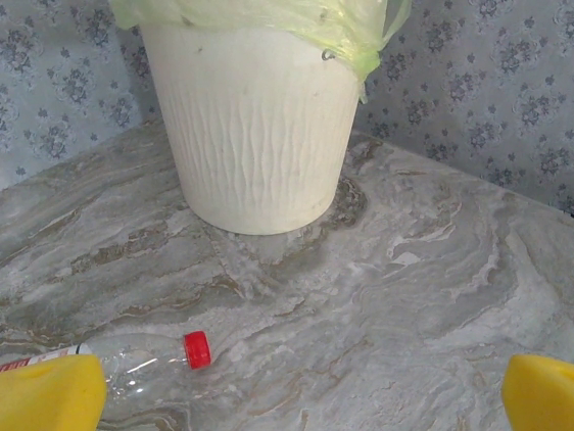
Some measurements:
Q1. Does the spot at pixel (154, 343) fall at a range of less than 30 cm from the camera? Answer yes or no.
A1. No.

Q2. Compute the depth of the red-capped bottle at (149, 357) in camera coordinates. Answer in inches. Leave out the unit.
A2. 15.1

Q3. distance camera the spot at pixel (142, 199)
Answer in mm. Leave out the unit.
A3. 555

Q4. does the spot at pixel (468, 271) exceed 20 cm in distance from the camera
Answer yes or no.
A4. Yes.

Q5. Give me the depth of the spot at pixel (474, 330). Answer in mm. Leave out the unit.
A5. 420

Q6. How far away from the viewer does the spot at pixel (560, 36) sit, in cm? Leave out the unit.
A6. 53.3

